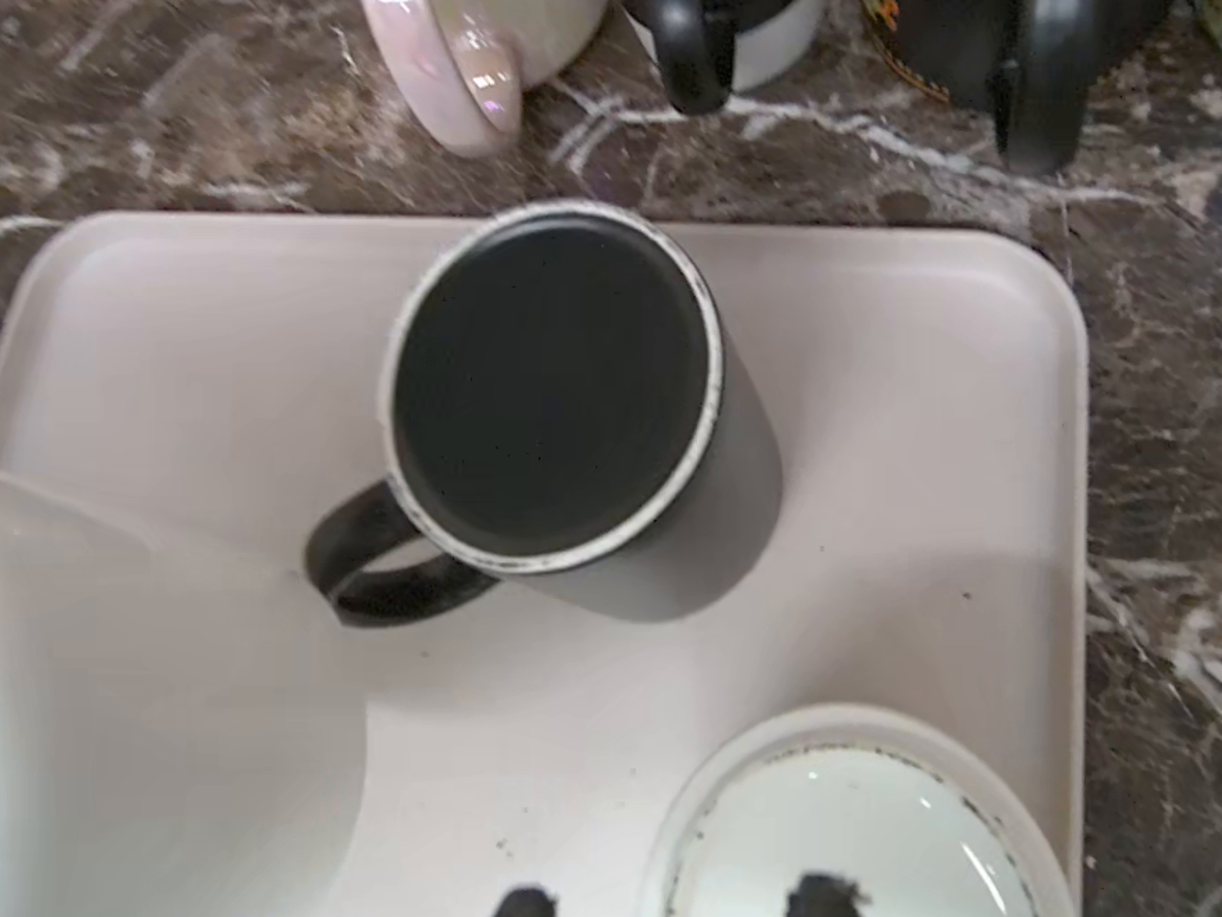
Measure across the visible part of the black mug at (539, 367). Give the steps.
True size ≈ 8.1 cm
Edge pixels: (537, 205), (544, 590)
Size in pixels = √((544 − 537)² + (590 − 205)²) = 385 px
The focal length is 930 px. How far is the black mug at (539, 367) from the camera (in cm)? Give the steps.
Distance = focal length × true size / size in pixels = 930 × 8.1 / 385 = 19.6 cm
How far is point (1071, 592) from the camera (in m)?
0.24
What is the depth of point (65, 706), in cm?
11.8
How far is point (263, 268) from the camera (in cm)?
34.8
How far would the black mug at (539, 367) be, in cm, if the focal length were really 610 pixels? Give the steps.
Distance = focal length × true size / size in pixels = 610 × 8.1 / 385 = 12.8 cm
